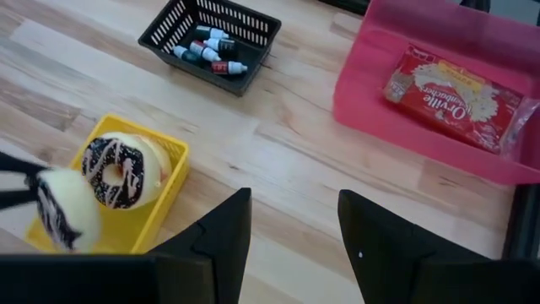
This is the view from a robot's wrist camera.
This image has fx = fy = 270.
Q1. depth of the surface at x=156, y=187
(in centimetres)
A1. approx. 28.1 centimetres

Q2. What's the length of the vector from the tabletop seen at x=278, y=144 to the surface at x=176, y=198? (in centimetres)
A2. approx. 14.5 centimetres

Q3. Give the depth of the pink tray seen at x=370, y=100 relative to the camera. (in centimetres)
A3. approx. 37.4 centimetres

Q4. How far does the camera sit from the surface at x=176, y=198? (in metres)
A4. approx. 0.338 metres

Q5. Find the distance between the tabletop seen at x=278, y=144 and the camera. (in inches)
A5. approx. 14.1 inches

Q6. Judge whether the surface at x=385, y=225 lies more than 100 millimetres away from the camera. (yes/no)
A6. no

